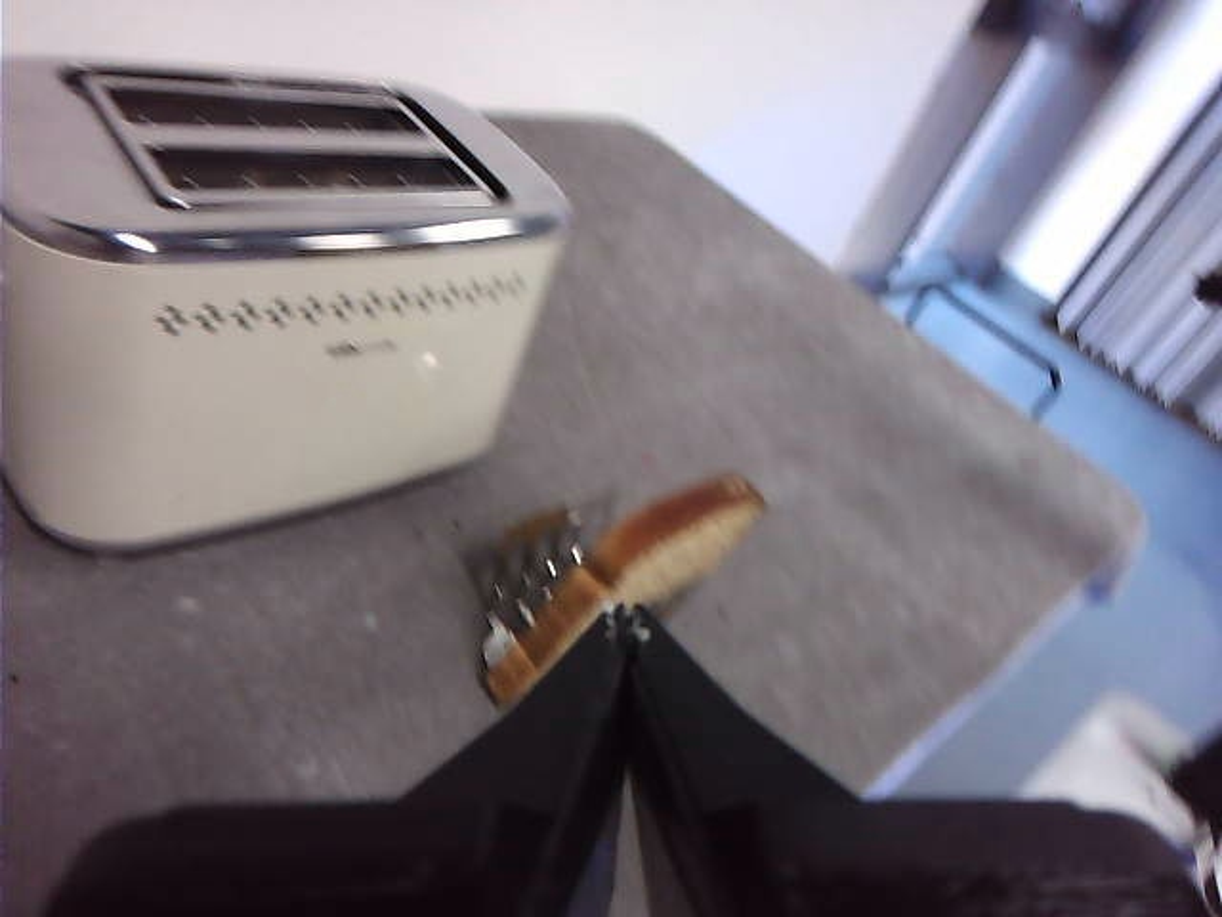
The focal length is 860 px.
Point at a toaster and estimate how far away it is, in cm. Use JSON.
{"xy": [270, 365], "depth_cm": 36.3}
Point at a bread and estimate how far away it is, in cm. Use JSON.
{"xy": [659, 554], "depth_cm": 35.2}
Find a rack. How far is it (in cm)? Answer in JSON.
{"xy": [526, 583], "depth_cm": 48.2}
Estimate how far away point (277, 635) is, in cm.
40.7
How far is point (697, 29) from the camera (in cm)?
113.7
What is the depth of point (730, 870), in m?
0.065
